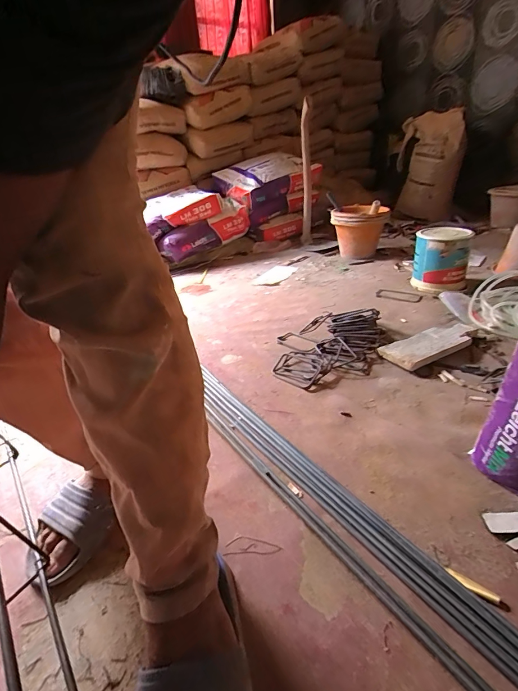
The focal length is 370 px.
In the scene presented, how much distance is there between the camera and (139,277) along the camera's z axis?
0.262 meters

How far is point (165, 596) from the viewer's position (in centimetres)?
36.8

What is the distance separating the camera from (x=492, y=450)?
1.884ft

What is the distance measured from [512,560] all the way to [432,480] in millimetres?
147

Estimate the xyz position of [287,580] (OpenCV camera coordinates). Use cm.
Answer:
(3.8, 30.7, 48.0)

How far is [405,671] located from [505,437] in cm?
33.4

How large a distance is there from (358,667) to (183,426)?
1.093 feet

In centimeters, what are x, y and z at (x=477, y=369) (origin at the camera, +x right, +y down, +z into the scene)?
(52.1, 5.7, 87.4)

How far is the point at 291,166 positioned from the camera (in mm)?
2187

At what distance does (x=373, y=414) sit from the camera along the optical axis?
0.763 m

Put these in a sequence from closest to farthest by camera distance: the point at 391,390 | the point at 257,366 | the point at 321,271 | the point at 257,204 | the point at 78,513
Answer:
the point at 78,513, the point at 391,390, the point at 257,366, the point at 321,271, the point at 257,204

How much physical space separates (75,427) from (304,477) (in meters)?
0.364

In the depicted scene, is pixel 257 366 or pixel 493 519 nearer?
pixel 493 519

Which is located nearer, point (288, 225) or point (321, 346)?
point (321, 346)

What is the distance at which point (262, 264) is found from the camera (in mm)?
1871

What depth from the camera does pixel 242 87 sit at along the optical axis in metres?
2.254

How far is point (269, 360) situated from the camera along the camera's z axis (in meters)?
0.992

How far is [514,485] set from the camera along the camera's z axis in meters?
0.566

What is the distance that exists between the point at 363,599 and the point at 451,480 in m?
0.253

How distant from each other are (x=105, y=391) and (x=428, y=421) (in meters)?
0.643

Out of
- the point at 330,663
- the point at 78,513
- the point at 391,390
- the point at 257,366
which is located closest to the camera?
the point at 330,663

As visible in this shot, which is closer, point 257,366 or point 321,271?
point 257,366

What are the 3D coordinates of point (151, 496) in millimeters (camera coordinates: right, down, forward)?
(-95, 134, 326)
